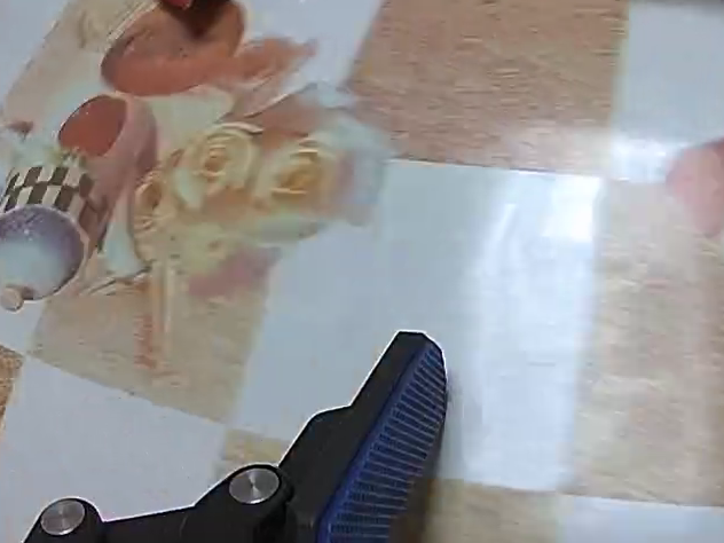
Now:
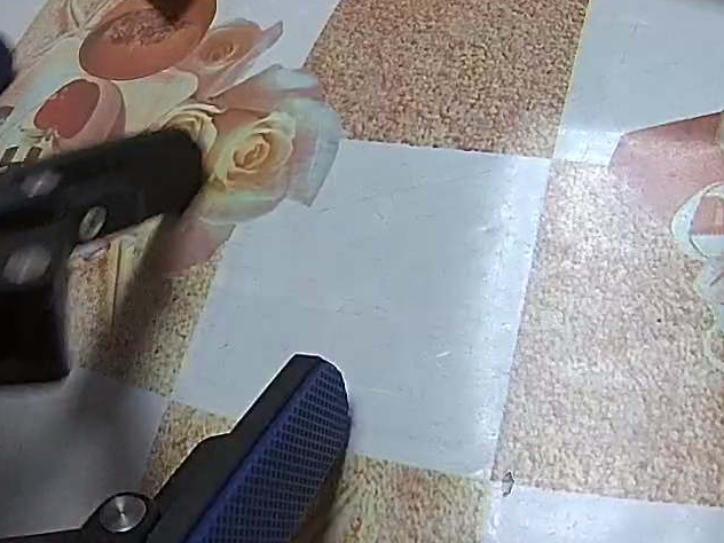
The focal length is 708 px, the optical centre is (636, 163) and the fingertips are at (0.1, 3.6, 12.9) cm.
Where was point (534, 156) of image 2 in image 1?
[585, 175]
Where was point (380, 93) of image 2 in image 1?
[425, 112]
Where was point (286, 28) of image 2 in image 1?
[322, 44]
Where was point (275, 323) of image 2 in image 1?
[330, 349]
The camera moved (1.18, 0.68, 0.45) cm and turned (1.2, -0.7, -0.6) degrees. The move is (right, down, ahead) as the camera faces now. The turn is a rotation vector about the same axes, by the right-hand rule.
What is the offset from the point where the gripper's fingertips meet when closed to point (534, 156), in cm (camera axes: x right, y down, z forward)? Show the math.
Same point in image 1: (585, 175)
Lens distortion: small
Corrected for the turn = (585, 175) rotated by (-1.2, 0.7, 0.6) degrees = (593, 189)
Shift in x = 593 - 534 = 59 px
Pixels from centre = 593 - 636 = -43 px
Depth = (focal length * move right - pixels from centre * move ahead) / shift = (708 * 1.18 - (-43) * 0.45) / 59 = (835.44 - (-19.35)) / 59 = 854.79 / 59 = 14.5 cm
Right of the camera = (x - centre x) * depth / focal length = (534 - 636) * 14.5 / 708 = -2.1 cm
Down from the camera = (y - centre y) * depth / focal length = (156 - 163) * 14.5 / 708 = -0.1 cm
Offset = (right, down, depth) - fingertips = (-2.1, -0.1, 14.5) - (0.1, 3.6, 12.9) = (-2.2, -3.7, 1.6) cm
Would closing now pinch that exact spot? no
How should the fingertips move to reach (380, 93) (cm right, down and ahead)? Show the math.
Same point in image 1: (425, 112)
Lens distortion: too large to triangulate
Depth by eye ≈ 14.9 cm
Right of the camera ≈ -5.7 cm
Down from the camera ≈ -1.5 cm
Offset = (right, down, depth) - fingertips = (-5.7, -1.5, 14.9) - (0.1, 3.6, 12.9) = (-5.8, -5.1, 2.0) cm
Would closing now pinch that exact spot? no
